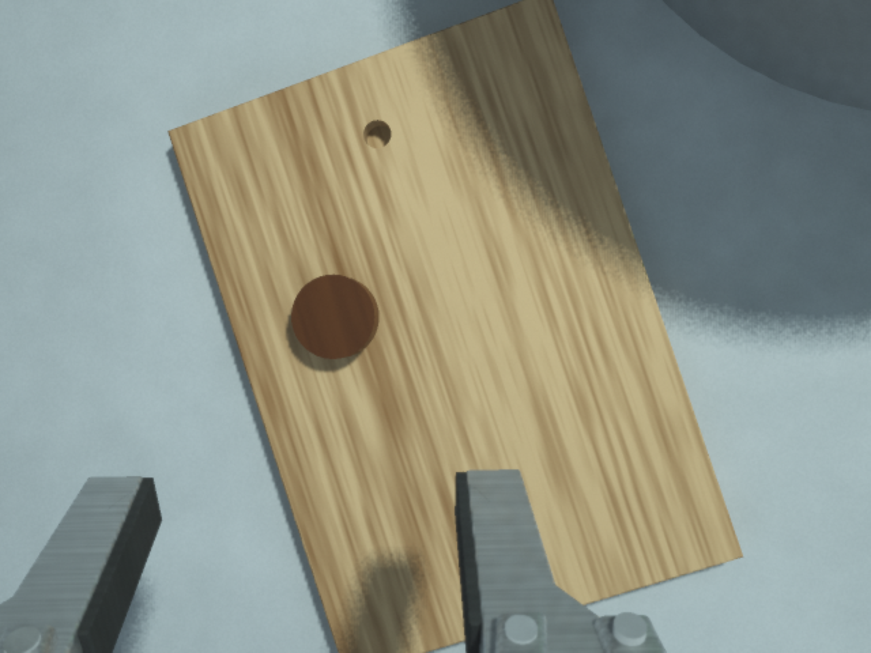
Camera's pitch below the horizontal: 85°
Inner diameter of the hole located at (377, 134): 0.7 centimetres
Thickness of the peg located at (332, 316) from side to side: 2.1 centimetres
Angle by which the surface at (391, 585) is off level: 0°
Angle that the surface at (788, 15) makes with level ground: 88°
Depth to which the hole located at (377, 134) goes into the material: 0.6 centimetres
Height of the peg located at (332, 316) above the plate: 0.7 centimetres
